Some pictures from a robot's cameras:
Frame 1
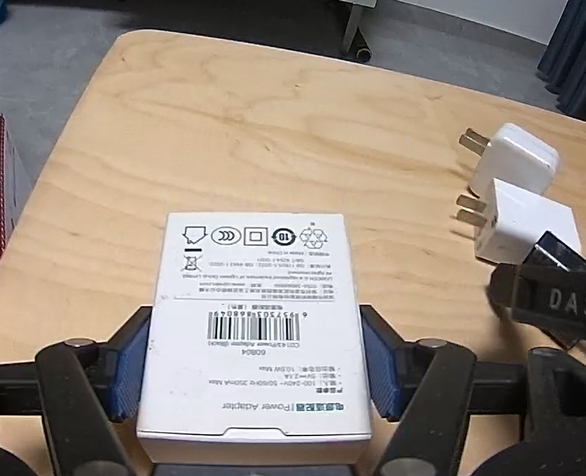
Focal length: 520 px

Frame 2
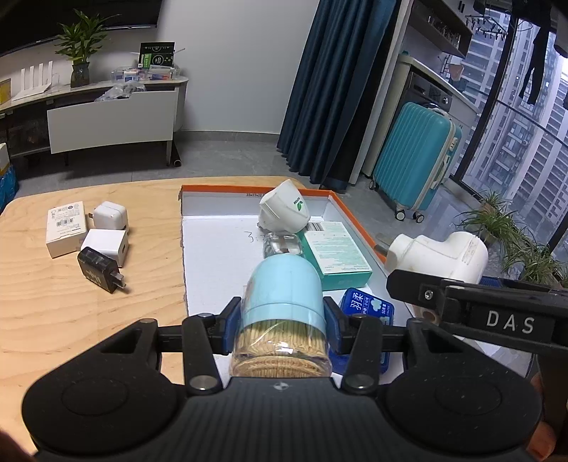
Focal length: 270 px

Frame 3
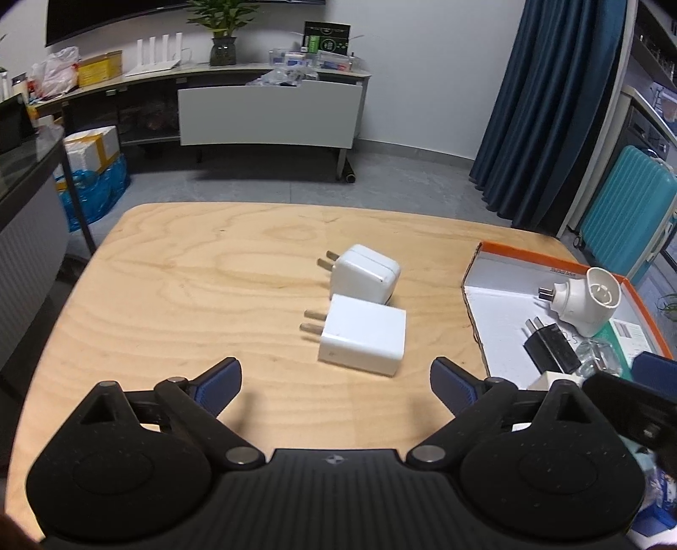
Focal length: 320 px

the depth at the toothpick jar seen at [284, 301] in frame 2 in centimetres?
12.4
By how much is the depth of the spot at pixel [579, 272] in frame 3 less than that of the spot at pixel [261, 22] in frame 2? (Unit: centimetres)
89.2
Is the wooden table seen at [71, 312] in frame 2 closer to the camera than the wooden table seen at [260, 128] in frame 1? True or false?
true
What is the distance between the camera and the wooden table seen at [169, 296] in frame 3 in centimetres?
22.2
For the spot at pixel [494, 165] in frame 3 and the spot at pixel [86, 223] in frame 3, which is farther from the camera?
spot at pixel [494, 165] in frame 3
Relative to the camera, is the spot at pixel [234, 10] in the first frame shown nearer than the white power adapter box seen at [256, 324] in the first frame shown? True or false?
false
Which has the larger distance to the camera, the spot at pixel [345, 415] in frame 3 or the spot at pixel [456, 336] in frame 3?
spot at pixel [456, 336] in frame 3
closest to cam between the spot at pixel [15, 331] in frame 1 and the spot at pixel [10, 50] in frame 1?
spot at pixel [15, 331] in frame 1
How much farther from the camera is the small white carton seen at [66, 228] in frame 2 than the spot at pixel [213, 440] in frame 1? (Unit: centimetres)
12.6
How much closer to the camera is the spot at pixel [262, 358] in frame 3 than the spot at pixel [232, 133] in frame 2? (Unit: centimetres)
144.4
